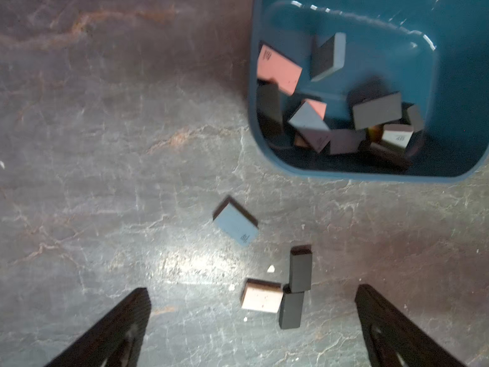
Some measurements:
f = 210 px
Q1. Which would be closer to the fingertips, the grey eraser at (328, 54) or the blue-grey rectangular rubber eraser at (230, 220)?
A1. the blue-grey rectangular rubber eraser

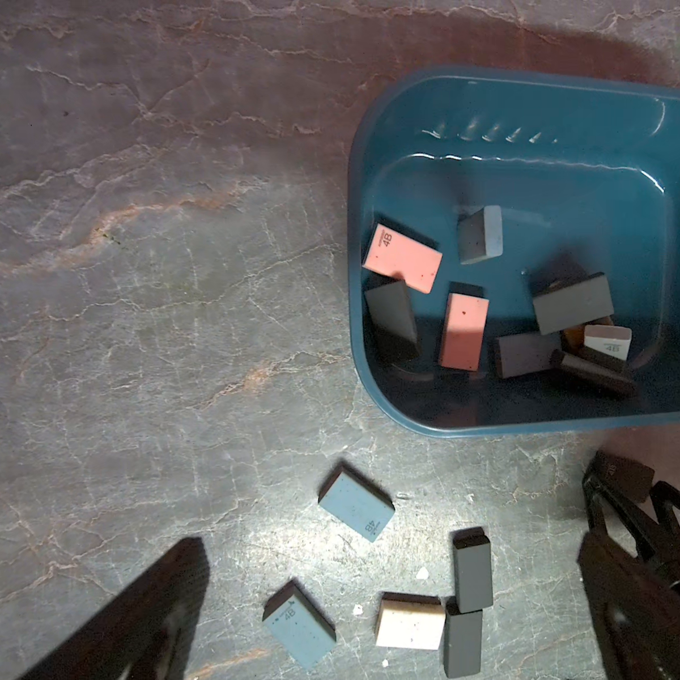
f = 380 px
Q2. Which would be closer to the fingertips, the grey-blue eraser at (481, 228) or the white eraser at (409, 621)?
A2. the grey-blue eraser

